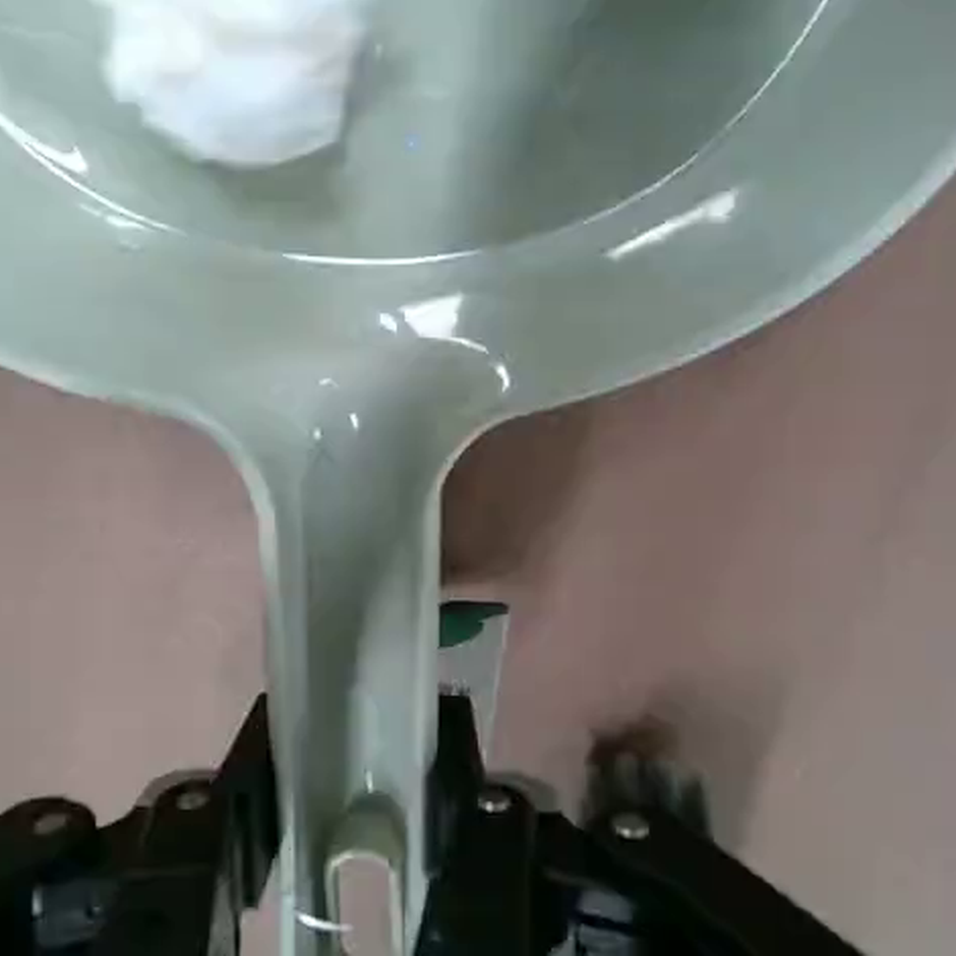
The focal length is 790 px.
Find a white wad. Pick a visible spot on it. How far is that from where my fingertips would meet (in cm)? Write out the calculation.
Where the fingertips would meet: at (366, 735), depth ~ 15.6 cm
White wad: at (239, 62), depth ~ 15.7 cm
Ahead = object depth - fingertip depth = 15.7 - 15.6 = 0.1 cm
Right of the fingertips ~ -2.6 cm
Down from the fingertips ~ -13.4 cm
Straight-line distance = sqrt(ahead**2 + right**2 + down**2) = sqrt(0.1**2 + (-2.6)**2 + (-13.4)**2) = 13.7 cm
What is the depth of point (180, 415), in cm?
13.3
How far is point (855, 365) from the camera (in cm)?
18.1
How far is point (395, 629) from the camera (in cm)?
13.7
